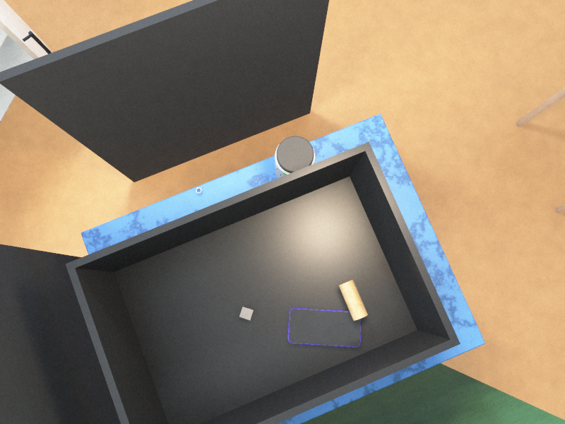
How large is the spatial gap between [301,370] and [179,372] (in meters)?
0.263

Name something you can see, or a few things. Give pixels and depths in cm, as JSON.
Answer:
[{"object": "jar", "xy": [293, 155], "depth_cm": 102.9}, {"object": "block", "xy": [246, 313], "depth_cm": 110.4}]

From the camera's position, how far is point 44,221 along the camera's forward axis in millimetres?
2004

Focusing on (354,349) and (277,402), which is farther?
(354,349)

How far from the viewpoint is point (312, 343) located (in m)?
1.100

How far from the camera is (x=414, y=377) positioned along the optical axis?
5.148ft

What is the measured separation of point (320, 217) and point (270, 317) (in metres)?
0.251

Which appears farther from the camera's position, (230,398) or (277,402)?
(230,398)

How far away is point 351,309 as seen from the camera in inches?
42.70

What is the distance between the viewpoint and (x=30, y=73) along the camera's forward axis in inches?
41.97

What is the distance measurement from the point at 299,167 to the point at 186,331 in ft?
1.432

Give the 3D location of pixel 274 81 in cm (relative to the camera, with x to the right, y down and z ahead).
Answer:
(-2.6, -41.6, 161.8)

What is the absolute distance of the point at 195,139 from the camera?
1.837 m

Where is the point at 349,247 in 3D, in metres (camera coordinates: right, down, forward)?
(0.152, 0.080, 1.140)

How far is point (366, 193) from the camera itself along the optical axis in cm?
106.8

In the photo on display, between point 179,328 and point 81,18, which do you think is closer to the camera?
point 179,328

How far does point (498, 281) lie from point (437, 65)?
913mm

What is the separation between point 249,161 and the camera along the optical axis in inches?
80.51
